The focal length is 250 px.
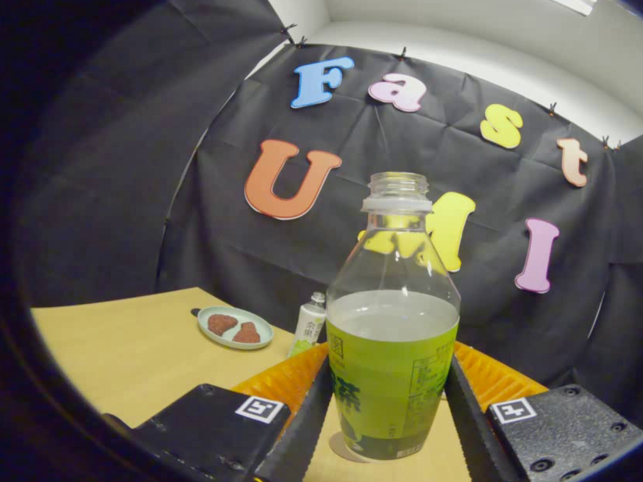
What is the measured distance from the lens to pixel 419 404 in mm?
84

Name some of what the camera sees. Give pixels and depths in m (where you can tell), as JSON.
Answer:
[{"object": "table", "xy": [136, 343]}, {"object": "plate", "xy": [235, 326], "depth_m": 0.632}, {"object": "tube", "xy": [308, 323], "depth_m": 0.519}, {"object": "bottle", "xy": [393, 343], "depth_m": 0.080}]

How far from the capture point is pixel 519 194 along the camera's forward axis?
0.689m

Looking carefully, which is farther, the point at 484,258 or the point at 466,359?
the point at 484,258

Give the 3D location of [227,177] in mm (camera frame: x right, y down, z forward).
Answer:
(-366, -261, 872)

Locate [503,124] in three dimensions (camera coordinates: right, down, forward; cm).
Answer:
(69.5, -56.3, 71.5)

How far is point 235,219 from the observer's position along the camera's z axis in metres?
0.854

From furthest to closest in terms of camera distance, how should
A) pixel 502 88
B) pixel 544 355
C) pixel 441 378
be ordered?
1. pixel 502 88
2. pixel 544 355
3. pixel 441 378

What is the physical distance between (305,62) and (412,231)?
127.3 cm

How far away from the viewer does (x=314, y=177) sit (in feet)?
2.737

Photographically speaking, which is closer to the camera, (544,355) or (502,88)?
(544,355)

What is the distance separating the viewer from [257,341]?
1.910 feet

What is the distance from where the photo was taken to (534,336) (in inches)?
23.67

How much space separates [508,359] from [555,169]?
90.7 centimetres

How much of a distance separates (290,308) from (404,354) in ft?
2.477

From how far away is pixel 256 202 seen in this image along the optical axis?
0.853 metres

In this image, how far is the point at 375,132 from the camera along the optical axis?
0.818 metres

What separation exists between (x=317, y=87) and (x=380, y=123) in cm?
35.7
